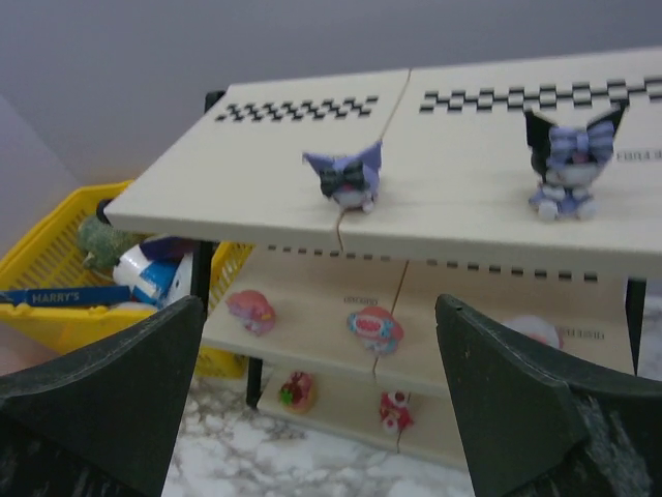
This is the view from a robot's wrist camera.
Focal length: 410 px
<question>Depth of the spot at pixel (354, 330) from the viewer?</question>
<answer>400 millimeters.</answer>
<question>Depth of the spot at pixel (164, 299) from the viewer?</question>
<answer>797 millimeters.</answer>
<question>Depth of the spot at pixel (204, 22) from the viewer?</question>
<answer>554 millimeters.</answer>
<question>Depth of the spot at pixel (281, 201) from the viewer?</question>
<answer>313 millimeters.</answer>
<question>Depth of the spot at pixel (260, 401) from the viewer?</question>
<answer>649 millimeters.</answer>
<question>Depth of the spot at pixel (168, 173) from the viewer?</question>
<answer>390 millimeters.</answer>
